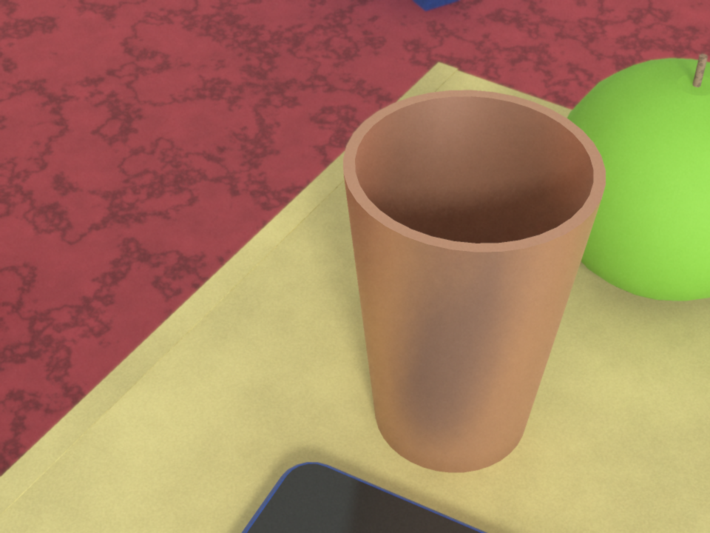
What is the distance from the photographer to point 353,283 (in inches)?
15.88

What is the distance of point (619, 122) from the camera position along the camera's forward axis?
0.360m

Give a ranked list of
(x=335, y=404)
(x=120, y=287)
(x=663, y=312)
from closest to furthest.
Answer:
(x=335, y=404) < (x=663, y=312) < (x=120, y=287)

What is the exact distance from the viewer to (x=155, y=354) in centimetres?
37.8

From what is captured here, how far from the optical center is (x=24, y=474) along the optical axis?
34.3 cm

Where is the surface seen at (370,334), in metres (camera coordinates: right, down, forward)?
(0.004, 0.018, 0.323)

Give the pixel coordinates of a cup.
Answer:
(464, 299)

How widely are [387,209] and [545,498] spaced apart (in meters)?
0.093

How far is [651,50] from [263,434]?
7.709 ft

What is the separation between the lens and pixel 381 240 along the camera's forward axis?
28.6 cm

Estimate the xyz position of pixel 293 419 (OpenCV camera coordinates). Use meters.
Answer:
(-0.018, 0.046, 0.360)

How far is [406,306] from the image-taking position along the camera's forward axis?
0.974ft

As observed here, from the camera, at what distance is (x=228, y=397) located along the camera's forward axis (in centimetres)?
36.6

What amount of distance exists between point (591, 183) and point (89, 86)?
2.249 metres

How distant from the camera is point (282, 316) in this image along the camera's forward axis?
392 mm

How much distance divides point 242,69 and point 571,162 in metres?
2.229

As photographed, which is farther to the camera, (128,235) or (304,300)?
(128,235)

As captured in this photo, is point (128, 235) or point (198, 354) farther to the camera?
point (128, 235)
